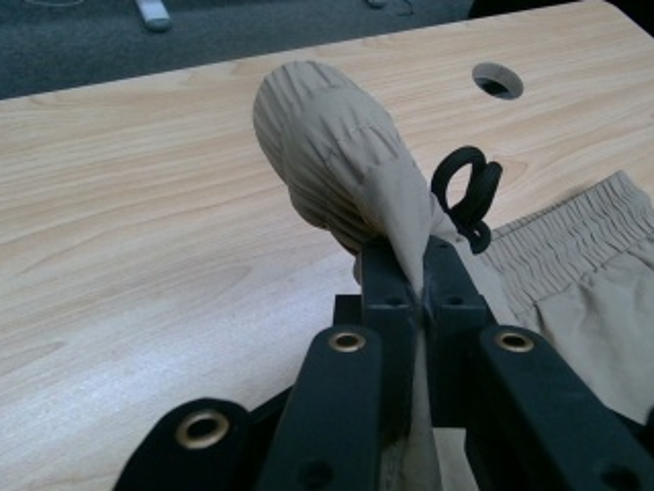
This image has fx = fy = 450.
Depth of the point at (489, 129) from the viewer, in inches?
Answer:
14.0 in.
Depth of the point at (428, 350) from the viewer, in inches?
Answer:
3.2 in.
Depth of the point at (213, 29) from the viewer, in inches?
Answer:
54.1 in.
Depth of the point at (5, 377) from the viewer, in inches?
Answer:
8.5 in.
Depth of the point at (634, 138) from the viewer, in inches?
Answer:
14.9 in.
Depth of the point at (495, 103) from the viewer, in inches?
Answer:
14.8 in.
